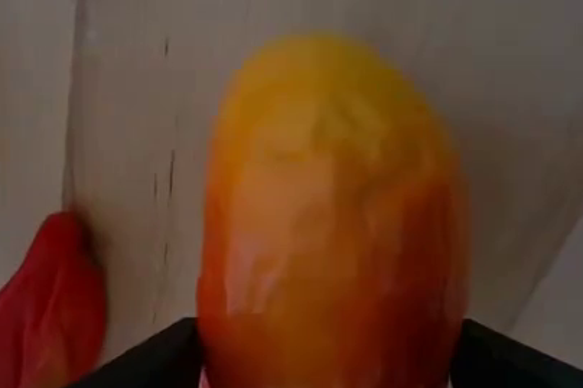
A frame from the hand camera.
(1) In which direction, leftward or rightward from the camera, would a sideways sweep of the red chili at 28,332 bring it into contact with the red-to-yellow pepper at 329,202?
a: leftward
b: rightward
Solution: b
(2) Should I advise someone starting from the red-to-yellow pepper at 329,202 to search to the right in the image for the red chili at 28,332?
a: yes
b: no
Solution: b
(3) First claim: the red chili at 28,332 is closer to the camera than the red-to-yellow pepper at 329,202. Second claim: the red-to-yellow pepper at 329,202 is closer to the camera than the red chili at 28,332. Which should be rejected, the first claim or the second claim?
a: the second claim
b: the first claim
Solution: b
